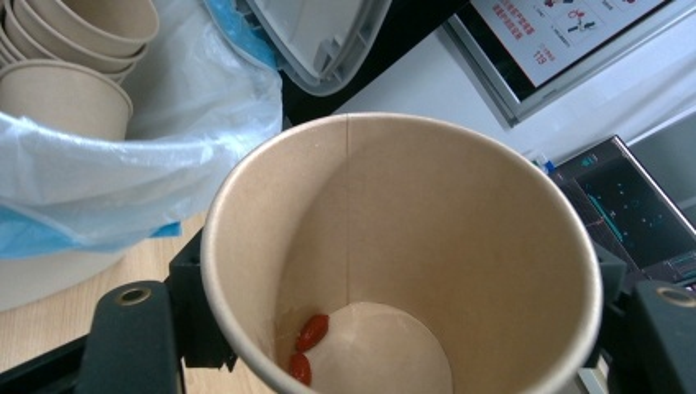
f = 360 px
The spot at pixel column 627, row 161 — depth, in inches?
About 56.7 in from the camera.
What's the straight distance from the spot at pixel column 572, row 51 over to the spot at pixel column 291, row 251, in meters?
It's about 1.441 m.
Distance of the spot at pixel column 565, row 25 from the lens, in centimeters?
About 122.0 cm from the camera.
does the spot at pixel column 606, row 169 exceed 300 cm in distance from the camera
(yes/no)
no
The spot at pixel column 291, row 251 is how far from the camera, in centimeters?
The camera is 11.0 cm from the spot at pixel column 291, row 251.
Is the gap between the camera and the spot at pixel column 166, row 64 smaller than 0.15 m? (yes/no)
no
